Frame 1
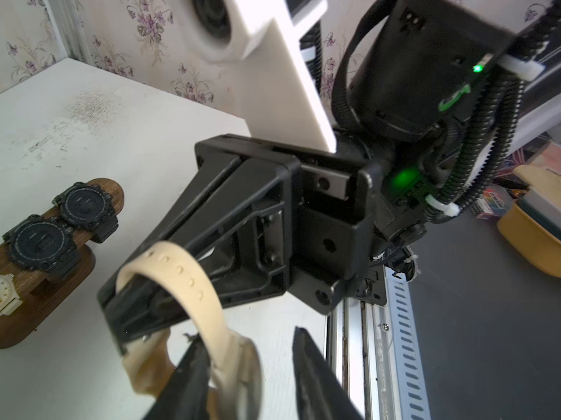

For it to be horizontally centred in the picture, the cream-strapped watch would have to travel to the right.
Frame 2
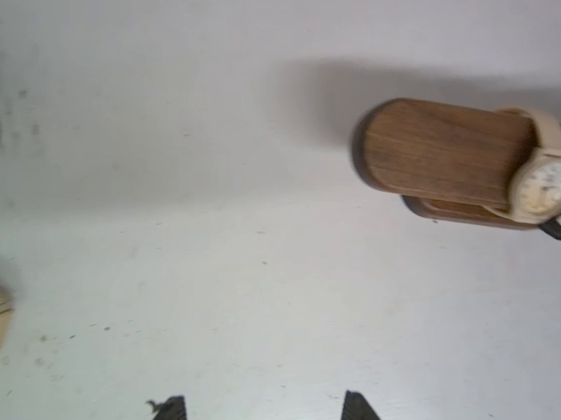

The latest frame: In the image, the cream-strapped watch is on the right.
